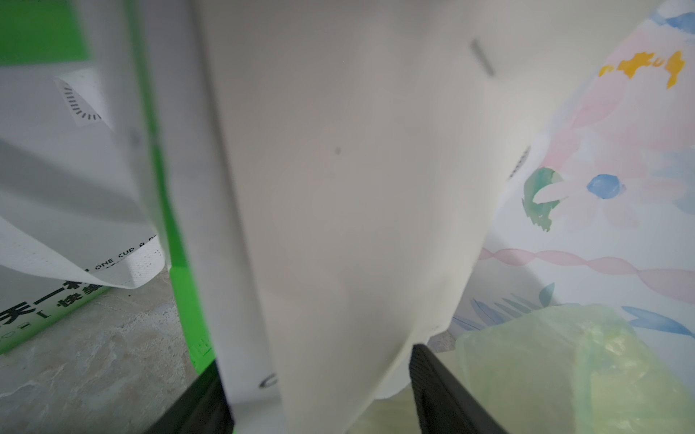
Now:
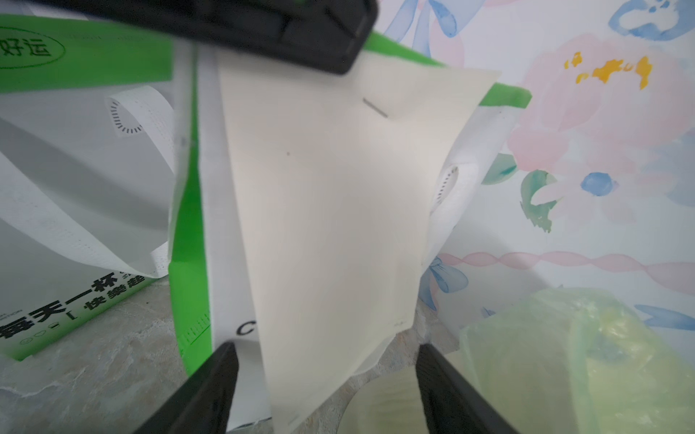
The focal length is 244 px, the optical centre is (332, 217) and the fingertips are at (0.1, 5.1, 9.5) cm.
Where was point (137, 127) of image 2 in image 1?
[97, 114]
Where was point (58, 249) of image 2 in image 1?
[9, 265]
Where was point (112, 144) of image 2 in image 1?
[71, 133]
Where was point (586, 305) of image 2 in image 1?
[591, 329]
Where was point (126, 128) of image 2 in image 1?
[87, 114]
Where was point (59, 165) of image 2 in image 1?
[5, 160]
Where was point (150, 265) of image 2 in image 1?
[125, 273]
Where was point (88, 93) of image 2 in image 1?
[31, 71]
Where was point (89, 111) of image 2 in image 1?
[36, 94]
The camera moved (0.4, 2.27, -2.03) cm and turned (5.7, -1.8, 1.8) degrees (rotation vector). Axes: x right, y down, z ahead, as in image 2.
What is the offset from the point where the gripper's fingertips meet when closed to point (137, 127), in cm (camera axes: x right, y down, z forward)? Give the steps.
In image 1: (97, 114)
Lens distortion: small
With the camera's turn undone = (97, 114) rotated by (-5.7, 1.8, -1.8) degrees = (116, 151)
Parallax in y = 151 - 127 = 24 px
Pixels from centre = 151 - 217 = -66 px
Depth = (focal length × move down - pixels from centre × move ahead) / parallax = (244 × 2.27 - (-66) × (-2.03)) / 24 = (553.88 - 133.98) / 24 = 419.9 / 24 = 17.5 cm
Right of the camera ≈ -14.0 cm
Down from the camera ≈ -6.0 cm
From the fingertips = (right, down, depth) - fingertips = (-14.0, -6.0, 17.5) - (0.1, 5.1, 9.5) = (-14.1, -11.1, 8.0) cm
Between the fingers? no
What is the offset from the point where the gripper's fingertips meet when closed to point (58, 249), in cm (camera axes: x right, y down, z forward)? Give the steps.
In image 1: (9, 265)
Lens distortion: small
With the camera's turn undone = (9, 265) rotated by (-5.7, 1.8, -1.8) degrees = (23, 298)
Parallax in y = 298 - 249 = 49 px
Pixels from centre = 298 - 217 = 81 px
Depth = (focal length × move down - pixels from centre × move ahead) / parallax = (244 × 2.27 - 81 × (-2.03)) / 49 = (553.88 - (-164.43)) / 49 = 718.31 / 49 = 14.7 cm
Right of the camera ≈ -16.6 cm
Down from the camera ≈ 1.8 cm
From the fingertips = (right, down, depth) - fingertips = (-16.6, 1.8, 14.7) - (0.1, 5.1, 9.5) = (-16.7, -3.3, 5.2) cm
Between the fingers? no
